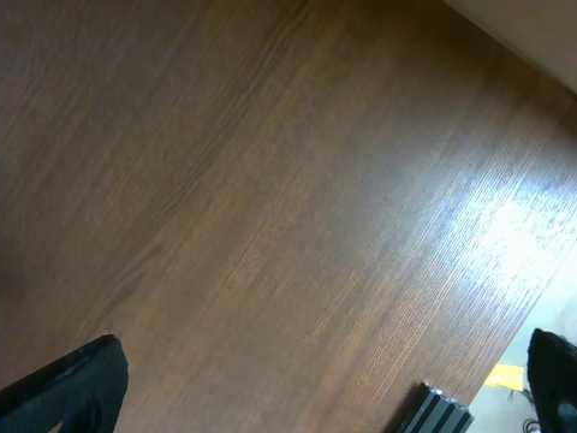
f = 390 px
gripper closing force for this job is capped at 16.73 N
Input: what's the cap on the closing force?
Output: the closing force is capped at 16.73 N.
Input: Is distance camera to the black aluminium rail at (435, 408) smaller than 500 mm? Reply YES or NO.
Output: YES.
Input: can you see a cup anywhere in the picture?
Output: no, there's no cup in view.
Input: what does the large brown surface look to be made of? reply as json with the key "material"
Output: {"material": "wood or wood-effect laminate"}
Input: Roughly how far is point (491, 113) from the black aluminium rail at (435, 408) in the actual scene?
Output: 328 mm.
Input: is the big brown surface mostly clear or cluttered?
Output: it's mostly clear.
